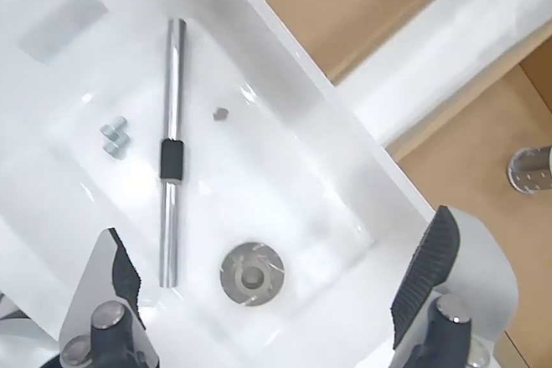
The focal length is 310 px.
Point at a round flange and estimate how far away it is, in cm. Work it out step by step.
Location: (251, 276)
Endpoints: (229, 297), (275, 251)
Apparent span = √((275 - 229)² + (297 - 251)²) = 65 px
Real span ≈ 5.5 cm
Depth = focal length · real span / apparent span = 310 · 5.5 / 65 = 26.2 cm
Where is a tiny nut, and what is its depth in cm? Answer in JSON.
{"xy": [219, 114], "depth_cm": 27.9}
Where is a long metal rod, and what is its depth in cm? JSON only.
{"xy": [175, 85], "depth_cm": 26.9}
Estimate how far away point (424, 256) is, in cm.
9.4
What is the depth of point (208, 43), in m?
0.278
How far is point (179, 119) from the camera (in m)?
0.272
